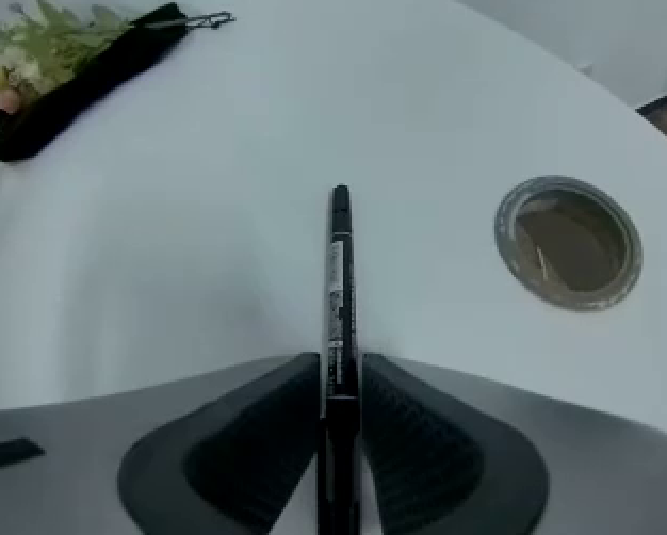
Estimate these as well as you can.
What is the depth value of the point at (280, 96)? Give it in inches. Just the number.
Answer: 8.2
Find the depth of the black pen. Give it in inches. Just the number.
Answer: 5.5
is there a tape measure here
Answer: no
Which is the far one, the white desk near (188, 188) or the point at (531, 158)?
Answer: white desk near (188, 188)
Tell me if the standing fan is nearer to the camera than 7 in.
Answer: not visible
